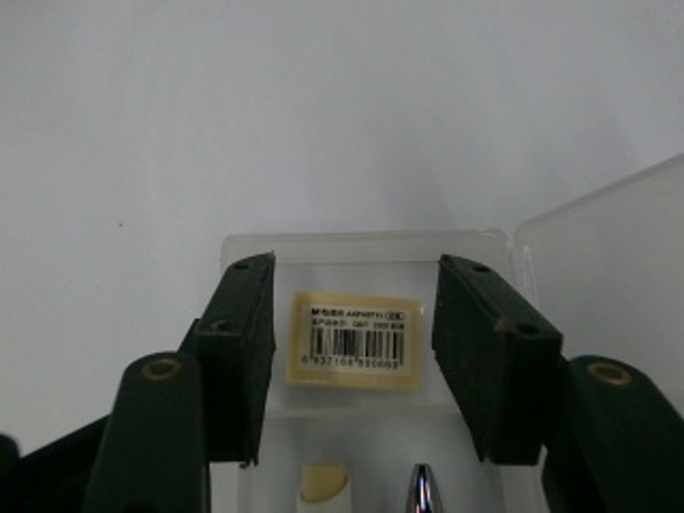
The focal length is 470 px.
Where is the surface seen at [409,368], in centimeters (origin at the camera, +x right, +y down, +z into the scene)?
(1.6, 2.7, 11.3)

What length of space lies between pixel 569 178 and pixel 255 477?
0.127m

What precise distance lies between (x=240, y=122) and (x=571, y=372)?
0.396 ft

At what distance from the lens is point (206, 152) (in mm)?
144

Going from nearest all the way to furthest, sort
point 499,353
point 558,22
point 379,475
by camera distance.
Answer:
point 499,353, point 379,475, point 558,22

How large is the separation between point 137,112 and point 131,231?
0.138ft

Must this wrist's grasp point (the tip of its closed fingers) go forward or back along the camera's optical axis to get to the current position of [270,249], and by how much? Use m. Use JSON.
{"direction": "forward", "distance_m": 0.023}

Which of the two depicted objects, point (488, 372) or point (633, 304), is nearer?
point (488, 372)

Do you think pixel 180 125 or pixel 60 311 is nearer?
pixel 60 311

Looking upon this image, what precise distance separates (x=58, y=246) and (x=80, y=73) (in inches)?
2.45

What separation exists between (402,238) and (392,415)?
0.164 ft

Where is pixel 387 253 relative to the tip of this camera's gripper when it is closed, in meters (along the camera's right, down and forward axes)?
(0.012, -0.007, 0.025)

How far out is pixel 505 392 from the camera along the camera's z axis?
2.64 inches

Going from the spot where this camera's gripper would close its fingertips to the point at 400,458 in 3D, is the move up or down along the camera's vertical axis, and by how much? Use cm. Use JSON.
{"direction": "down", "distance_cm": 4.6}

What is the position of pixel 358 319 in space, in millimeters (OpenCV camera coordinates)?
(4, 16, 116)

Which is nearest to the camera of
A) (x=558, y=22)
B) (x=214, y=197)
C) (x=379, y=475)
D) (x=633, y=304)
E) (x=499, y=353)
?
(x=499, y=353)

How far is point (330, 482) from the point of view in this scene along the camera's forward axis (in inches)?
4.19

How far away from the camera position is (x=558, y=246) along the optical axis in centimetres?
11.5

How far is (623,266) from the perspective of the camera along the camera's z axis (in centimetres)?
9.6

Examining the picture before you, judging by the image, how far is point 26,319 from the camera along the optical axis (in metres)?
0.125

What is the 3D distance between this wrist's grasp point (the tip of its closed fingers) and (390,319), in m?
0.015

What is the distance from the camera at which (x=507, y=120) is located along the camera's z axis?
0.505 ft

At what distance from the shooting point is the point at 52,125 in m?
0.144

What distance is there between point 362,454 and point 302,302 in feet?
0.139

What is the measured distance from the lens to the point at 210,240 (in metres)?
0.135

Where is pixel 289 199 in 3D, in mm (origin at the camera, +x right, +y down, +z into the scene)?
(-16, -17, 141)
